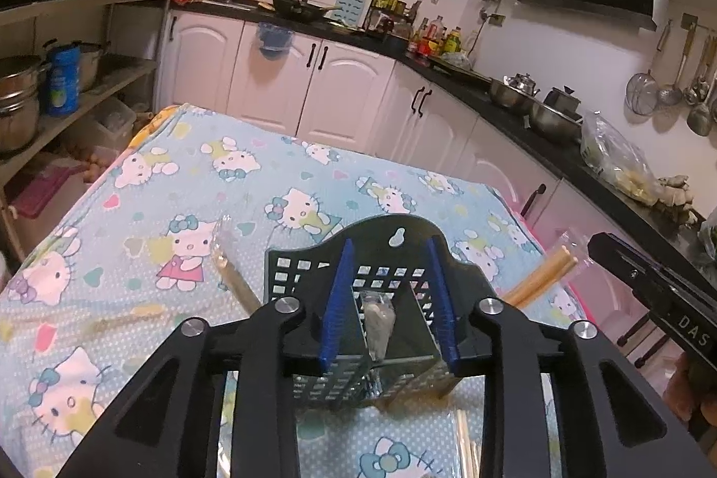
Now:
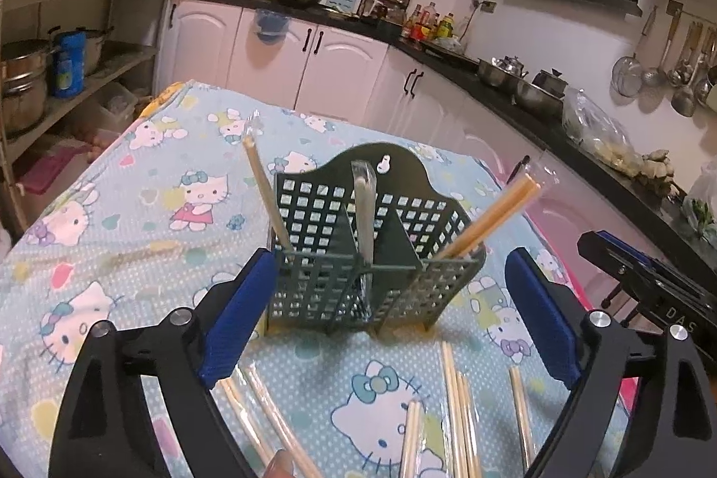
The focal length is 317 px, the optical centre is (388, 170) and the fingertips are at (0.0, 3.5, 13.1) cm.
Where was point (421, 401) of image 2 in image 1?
[434, 476]
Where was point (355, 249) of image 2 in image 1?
[363, 346]
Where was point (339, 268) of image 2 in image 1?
[345, 365]
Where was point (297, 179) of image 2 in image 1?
[294, 257]
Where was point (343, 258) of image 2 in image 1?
[351, 358]
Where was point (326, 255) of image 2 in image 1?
[332, 357]
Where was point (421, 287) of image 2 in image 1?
[438, 368]
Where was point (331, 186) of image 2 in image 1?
[334, 262]
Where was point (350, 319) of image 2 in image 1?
[358, 398]
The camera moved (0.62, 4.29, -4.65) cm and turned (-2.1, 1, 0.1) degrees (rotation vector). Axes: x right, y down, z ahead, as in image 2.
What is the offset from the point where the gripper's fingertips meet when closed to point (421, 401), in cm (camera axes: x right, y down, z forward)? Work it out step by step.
Match in image 1: (434, 476)
Lens distortion: too large to triangulate
Depth by eye ≈ 22.1 cm
Right of the camera ≈ 2.9 cm
Down from the camera ≈ 20.1 cm
Offset = (right, down, depth) - fingertips = (2.9, 20.1, 22.1) - (0.0, 3.5, 13.1) = (2.9, 16.6, 9.0) cm
Would the fingertips close on that exact spot? no
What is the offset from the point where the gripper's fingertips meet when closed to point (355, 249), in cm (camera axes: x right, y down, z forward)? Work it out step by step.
Match in image 1: (363, 346)
Lens distortion: too large to triangulate
Depth by eye ≈ 22.0 cm
Right of the camera ≈ -2.4 cm
Down from the camera ≈ 5.6 cm
Offset = (right, down, depth) - fingertips = (-2.4, 5.6, 22.0) - (0.0, 3.5, 13.1) = (-2.4, 2.1, 8.9) cm
Would the fingertips close on that exact spot? no
